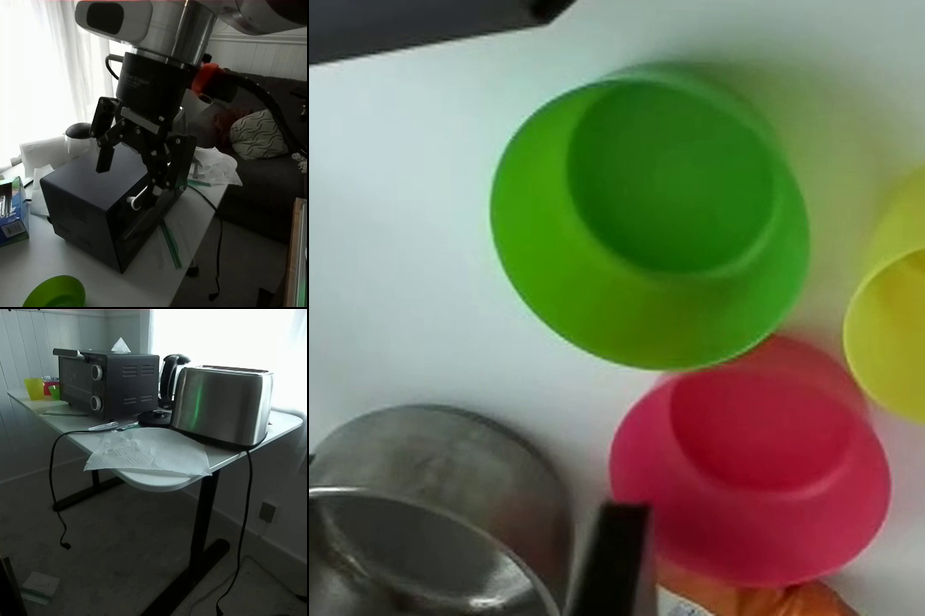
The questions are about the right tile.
| distance camera to the red-pink bowl at pixel (x=768, y=468) | 21.7 inches |
| the surface at (x=570, y=284) depth from viewpoint | 19.7 inches |
| the lime-green bowl at pixel (x=666, y=212) camera distance | 19.9 inches |
